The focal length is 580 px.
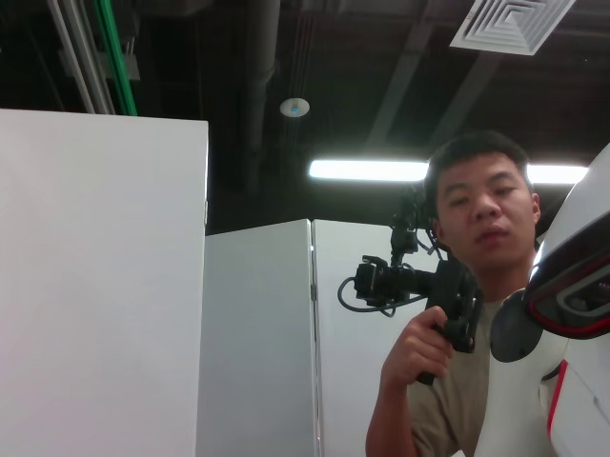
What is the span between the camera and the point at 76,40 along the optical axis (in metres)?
2.504

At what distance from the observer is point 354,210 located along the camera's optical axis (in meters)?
5.796

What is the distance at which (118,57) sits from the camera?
8.309 ft

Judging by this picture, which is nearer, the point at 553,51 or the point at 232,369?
the point at 232,369

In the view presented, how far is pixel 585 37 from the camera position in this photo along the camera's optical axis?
3.468 metres

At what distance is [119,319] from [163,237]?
149 mm

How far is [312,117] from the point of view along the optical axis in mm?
4600

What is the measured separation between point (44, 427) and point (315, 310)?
0.835m

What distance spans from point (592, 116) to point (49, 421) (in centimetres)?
455.0

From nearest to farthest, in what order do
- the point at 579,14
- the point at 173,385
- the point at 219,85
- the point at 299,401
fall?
the point at 173,385 → the point at 299,401 → the point at 579,14 → the point at 219,85

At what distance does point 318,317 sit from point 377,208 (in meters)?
4.275

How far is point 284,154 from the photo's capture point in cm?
529.3

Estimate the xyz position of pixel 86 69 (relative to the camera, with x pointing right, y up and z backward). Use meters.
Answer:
(-0.952, 0.725, -2.625)

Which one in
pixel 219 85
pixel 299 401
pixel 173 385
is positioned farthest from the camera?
pixel 219 85

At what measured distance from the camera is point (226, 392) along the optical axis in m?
1.548

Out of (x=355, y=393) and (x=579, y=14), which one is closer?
(x=355, y=393)

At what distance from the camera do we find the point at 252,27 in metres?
2.866

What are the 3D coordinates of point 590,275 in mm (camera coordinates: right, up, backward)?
(155, -24, -312)

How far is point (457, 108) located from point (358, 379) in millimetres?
3282

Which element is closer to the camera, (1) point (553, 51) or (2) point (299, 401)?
(2) point (299, 401)

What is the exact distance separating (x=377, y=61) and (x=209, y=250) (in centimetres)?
249.2

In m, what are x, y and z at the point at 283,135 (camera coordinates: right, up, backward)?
(-0.129, 0.814, -4.916)

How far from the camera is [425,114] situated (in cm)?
447.3
